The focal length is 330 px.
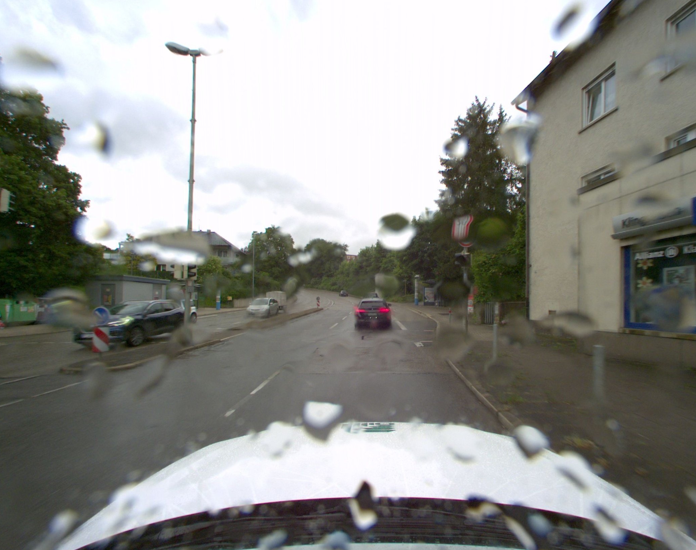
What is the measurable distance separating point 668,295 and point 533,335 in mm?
5768

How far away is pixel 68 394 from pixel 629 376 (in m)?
11.3

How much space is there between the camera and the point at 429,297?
129 feet

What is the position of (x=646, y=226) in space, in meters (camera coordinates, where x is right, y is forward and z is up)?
(5.61, 5.94, 0.89)

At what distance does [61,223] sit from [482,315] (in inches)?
1089

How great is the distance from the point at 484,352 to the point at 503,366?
196 centimetres

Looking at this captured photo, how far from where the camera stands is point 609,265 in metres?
6.82

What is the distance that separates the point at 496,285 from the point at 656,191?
33.0 feet

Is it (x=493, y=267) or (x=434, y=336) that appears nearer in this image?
(x=434, y=336)

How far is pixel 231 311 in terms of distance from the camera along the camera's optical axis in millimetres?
37786

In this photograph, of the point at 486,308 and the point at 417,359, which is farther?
the point at 486,308

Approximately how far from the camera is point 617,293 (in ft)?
21.6

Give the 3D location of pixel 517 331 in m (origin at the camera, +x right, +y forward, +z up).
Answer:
(6.76, 12.55, -2.25)

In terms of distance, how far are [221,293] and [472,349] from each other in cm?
4007

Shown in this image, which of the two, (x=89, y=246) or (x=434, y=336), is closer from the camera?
(x=434, y=336)

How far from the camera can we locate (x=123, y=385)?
7916mm

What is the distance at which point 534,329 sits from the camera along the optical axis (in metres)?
12.0

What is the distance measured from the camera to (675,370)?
16.9 feet

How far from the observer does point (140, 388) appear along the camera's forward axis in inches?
314

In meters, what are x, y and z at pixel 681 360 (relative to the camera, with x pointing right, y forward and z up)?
(5.75, 5.26, -1.46)

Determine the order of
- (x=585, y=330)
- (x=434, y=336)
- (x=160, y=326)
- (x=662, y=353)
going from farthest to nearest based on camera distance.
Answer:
(x=434, y=336), (x=160, y=326), (x=585, y=330), (x=662, y=353)

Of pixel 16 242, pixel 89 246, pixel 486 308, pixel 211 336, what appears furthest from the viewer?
pixel 89 246

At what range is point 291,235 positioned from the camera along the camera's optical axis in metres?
64.4
